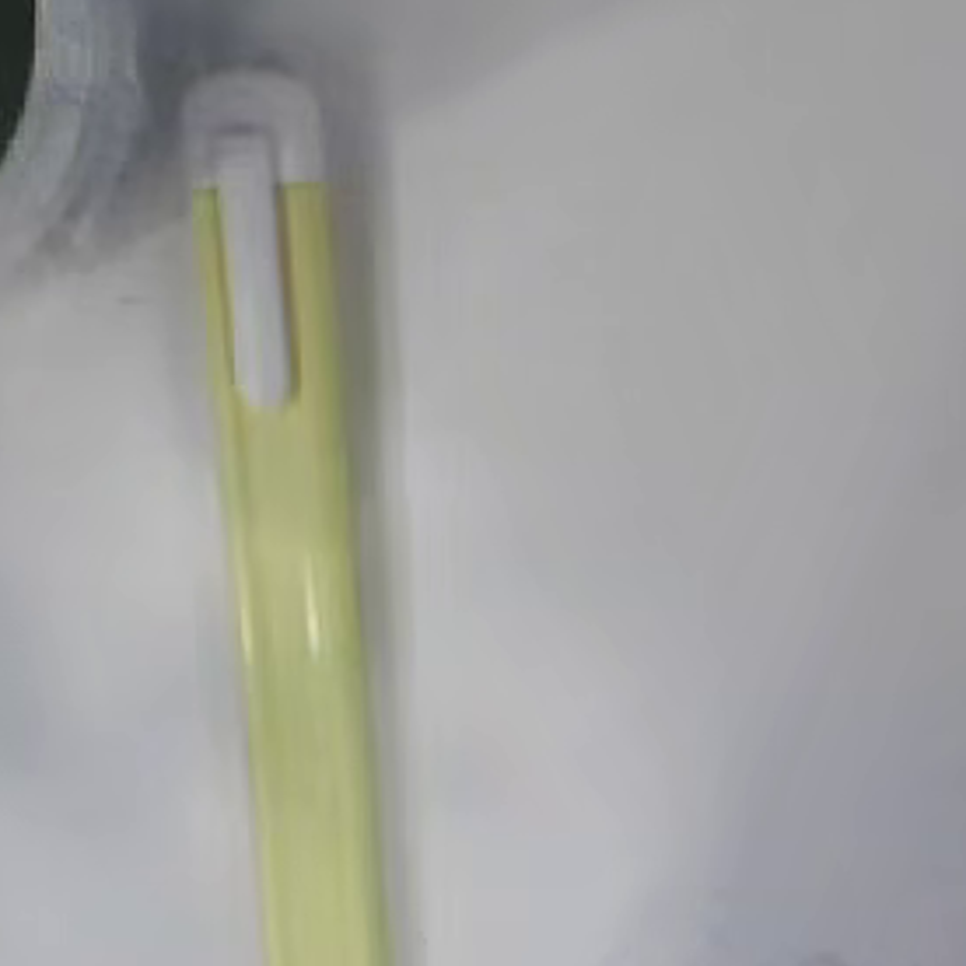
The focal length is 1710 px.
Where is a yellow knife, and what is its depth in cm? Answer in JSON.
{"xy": [250, 120], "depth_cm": 19.9}
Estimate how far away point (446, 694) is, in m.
0.212
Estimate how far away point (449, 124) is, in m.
0.202
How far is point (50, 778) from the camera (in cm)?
22.4
